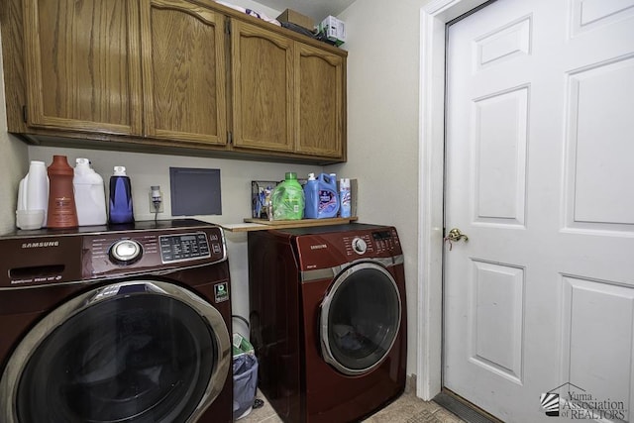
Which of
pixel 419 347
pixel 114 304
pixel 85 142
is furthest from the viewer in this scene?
pixel 419 347

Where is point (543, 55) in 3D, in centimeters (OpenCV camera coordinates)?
(98, -67, 119)

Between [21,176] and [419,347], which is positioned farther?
[419,347]

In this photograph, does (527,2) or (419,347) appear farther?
(419,347)

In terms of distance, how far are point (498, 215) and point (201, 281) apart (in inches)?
55.6

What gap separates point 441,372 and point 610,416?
0.71 metres

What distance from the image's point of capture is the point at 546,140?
47.1 inches

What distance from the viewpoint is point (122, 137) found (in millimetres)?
1285

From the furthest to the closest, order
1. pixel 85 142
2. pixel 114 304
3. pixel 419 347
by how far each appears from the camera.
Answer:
pixel 419 347
pixel 85 142
pixel 114 304

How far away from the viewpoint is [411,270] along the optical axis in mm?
1608

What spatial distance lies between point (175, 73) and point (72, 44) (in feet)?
1.28

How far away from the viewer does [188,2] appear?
1.38 m

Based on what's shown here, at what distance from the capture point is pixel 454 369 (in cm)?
158

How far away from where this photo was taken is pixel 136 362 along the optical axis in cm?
102

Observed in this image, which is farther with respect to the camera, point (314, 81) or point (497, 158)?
point (314, 81)

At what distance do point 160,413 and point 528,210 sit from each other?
5.80ft

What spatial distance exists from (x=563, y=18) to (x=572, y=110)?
0.38 metres

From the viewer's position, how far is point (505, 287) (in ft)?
4.45

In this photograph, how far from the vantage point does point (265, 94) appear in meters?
1.64

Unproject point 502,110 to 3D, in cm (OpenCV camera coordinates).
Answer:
(89, -49, 133)

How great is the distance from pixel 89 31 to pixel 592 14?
2.05 metres

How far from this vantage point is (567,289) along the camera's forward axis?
117 cm

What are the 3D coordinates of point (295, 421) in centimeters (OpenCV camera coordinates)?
(-10, 102, 133)
